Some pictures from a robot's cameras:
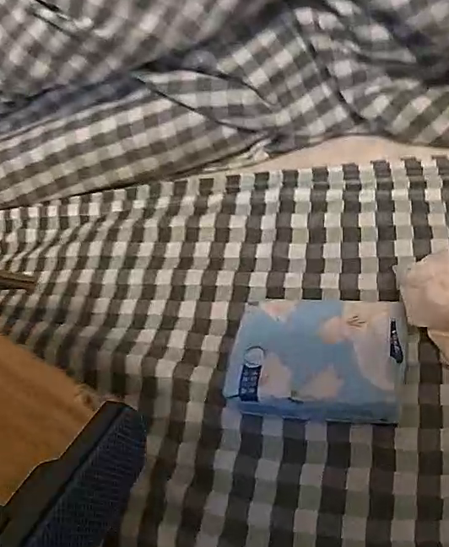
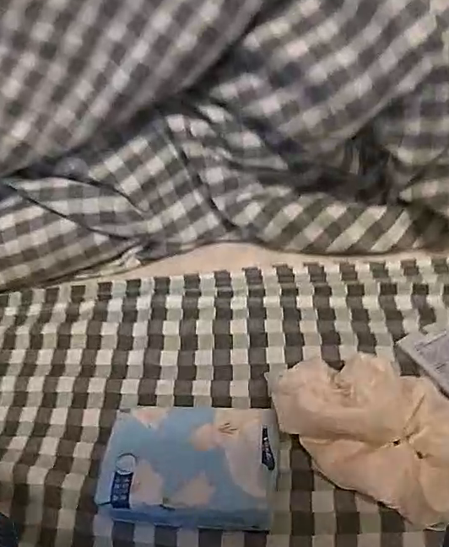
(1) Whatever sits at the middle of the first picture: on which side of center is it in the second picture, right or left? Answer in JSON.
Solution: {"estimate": "left"}
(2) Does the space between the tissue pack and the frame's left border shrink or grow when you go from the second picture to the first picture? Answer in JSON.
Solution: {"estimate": "grow"}
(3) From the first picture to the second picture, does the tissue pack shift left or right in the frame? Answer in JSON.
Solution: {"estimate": "left"}
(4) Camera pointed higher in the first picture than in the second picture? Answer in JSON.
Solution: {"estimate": "no"}
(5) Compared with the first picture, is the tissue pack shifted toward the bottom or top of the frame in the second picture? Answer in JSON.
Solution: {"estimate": "bottom"}
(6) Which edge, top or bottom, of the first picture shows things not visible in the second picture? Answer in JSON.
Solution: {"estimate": "bottom"}
